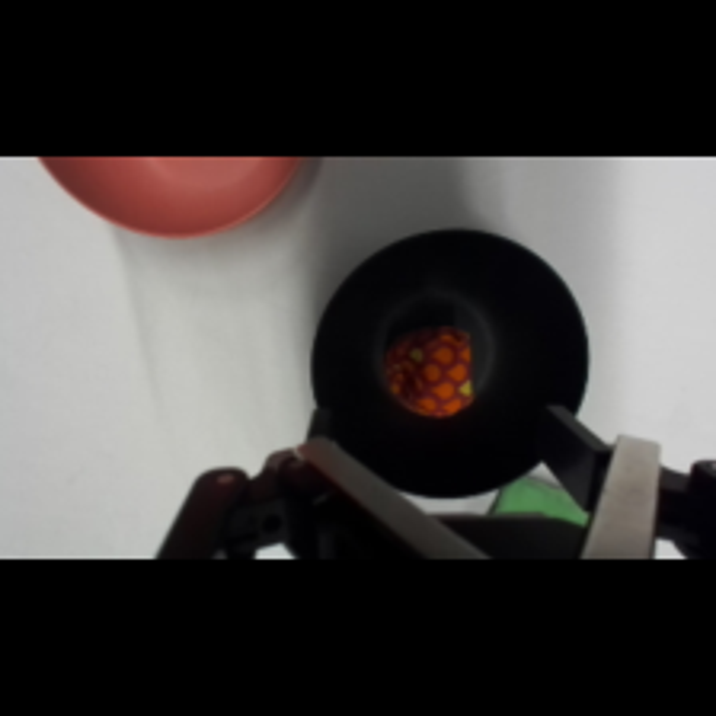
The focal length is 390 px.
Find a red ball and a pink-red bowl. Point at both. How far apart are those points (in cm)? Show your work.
Red ball: pixel (429, 369), depth ≈ 28.1 cm
Pink-red bowl: pixel (177, 190), depth ≈ 27.9 cm
Offset in the image plane ≈ 22.4 cm
Depth offset = 28.1 − 27.9 = 0.2 cm
Distance = √(offset in the image plane² + depth offset²) = √(22.4² + 0.2²) = 22.4 cm
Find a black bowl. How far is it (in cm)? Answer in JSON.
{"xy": [356, 321], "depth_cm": 27.7}
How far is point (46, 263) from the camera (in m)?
0.290
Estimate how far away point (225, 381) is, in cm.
30.7
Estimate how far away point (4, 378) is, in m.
0.305
